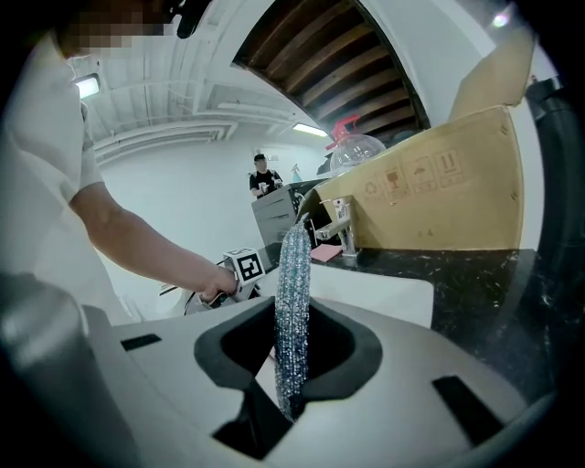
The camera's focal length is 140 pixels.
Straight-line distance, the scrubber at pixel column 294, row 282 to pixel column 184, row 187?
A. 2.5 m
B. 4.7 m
A.
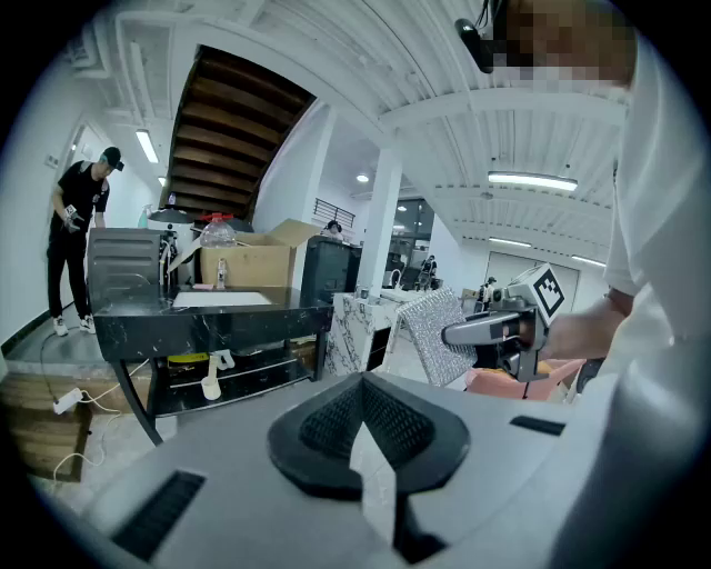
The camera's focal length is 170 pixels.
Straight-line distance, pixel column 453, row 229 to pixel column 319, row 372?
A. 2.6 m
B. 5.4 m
B.
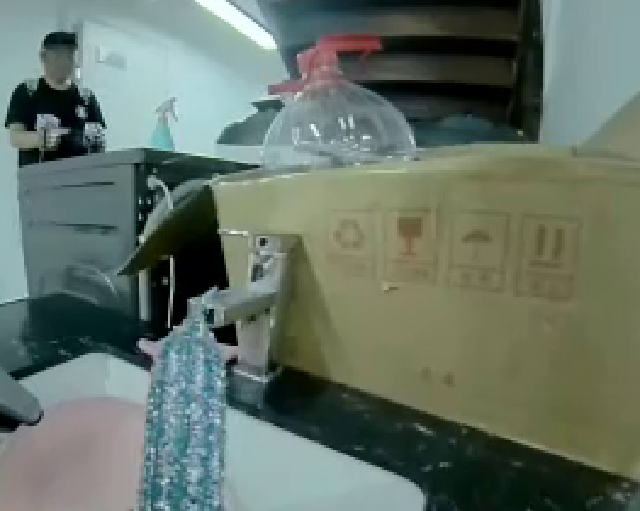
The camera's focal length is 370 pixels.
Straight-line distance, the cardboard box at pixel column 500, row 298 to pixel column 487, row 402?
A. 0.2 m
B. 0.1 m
B.
